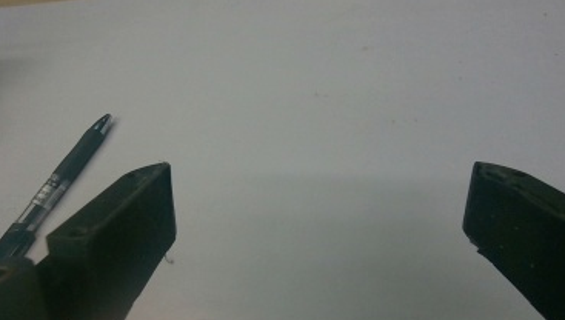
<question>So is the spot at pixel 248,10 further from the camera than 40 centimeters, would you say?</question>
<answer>no</answer>
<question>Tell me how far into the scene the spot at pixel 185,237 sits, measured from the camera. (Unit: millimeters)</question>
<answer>178 millimeters</answer>
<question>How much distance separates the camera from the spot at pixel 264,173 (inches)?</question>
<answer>7.5 inches</answer>
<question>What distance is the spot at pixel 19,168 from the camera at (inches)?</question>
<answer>9.5 inches</answer>
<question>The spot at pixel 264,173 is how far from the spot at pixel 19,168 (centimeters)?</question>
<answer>18.5 centimeters</answer>
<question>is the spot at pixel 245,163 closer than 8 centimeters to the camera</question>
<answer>no</answer>
